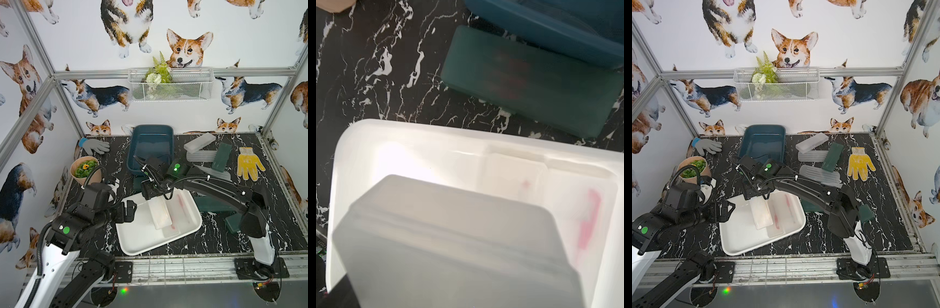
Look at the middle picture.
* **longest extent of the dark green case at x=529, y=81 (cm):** 19.2
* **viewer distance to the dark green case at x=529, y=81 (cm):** 21.2
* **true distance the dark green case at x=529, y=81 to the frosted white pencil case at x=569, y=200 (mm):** 137
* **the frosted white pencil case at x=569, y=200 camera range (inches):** 8.3
